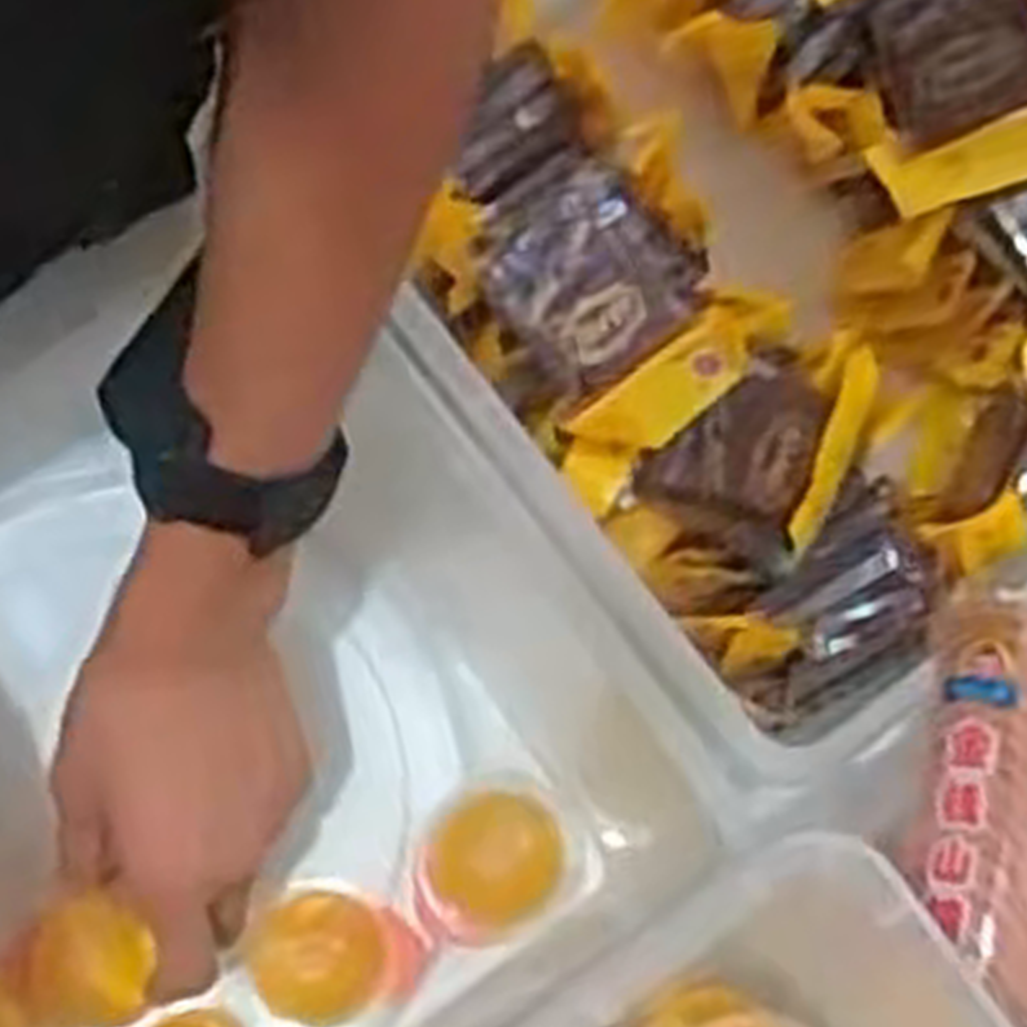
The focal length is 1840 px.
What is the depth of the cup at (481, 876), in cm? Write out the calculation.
Opposite edges: (491, 786), (491, 945)
Physical span: about 5.5 cm
Span in pixels = 945 - 786 = 159 px
Distance = focal length * physical span / span in pixels = 1840 * 5.5 / 159 = 63.6 cm
